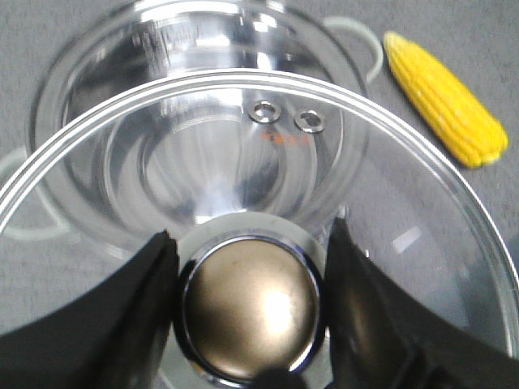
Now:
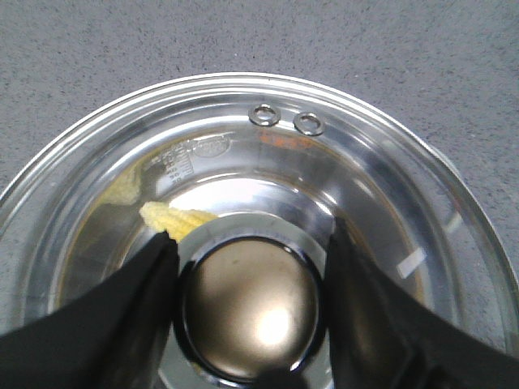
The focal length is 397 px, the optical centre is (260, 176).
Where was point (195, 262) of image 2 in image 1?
moved
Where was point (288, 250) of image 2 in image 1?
moved
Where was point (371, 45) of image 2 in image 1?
out of view
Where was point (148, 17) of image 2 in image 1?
out of view
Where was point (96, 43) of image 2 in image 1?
out of view
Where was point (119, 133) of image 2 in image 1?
out of view
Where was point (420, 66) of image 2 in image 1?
out of view
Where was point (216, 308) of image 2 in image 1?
moved
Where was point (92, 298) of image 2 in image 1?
on the gripper
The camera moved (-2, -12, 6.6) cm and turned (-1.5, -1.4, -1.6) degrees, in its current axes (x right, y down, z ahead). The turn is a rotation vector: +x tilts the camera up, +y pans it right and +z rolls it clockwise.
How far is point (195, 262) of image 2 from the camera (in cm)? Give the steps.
Same point in image 1: it moved, so can't triangulate
Depth ≈ 11.5 cm
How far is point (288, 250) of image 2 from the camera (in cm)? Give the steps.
Same point in image 1: it moved, so can't triangulate
Depth ≈ 11.5 cm
